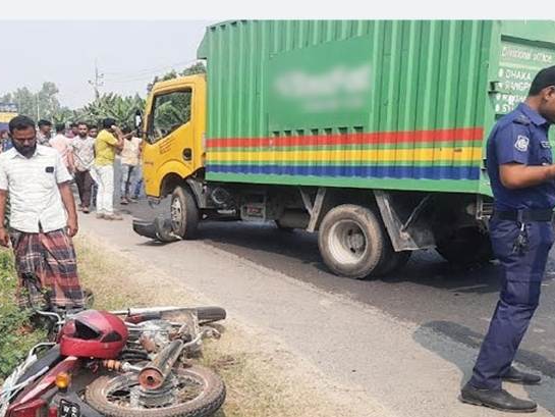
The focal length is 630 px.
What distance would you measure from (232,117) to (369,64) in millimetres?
2336

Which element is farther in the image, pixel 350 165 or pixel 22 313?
pixel 350 165

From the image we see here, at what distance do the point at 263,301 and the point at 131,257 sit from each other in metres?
2.19

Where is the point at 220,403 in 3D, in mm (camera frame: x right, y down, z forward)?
(-257, 876, 2865)

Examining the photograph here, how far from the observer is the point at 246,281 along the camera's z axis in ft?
20.3

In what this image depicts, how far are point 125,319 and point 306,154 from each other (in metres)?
3.46

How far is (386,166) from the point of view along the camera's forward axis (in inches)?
233

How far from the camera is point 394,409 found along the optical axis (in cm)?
326

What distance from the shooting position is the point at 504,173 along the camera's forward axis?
10.0 ft

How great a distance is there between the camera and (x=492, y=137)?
10.5 ft

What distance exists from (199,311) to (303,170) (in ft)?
9.90

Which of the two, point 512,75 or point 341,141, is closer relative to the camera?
point 512,75

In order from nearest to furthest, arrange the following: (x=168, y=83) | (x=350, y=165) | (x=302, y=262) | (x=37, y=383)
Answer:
(x=37, y=383) < (x=350, y=165) < (x=302, y=262) < (x=168, y=83)

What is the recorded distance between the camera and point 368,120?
6051 millimetres

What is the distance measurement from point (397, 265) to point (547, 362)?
2.47 metres

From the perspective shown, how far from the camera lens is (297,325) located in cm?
469

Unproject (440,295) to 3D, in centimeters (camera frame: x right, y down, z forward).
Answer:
(152, 81, 587)

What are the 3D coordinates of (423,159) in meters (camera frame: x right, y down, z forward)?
(1.29, -0.43, 5.60)

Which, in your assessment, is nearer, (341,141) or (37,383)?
(37,383)

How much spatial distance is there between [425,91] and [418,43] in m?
0.43

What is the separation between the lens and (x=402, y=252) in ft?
21.1

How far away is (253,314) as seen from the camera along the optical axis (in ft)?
16.3

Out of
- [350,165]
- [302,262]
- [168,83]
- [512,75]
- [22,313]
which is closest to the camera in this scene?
[22,313]
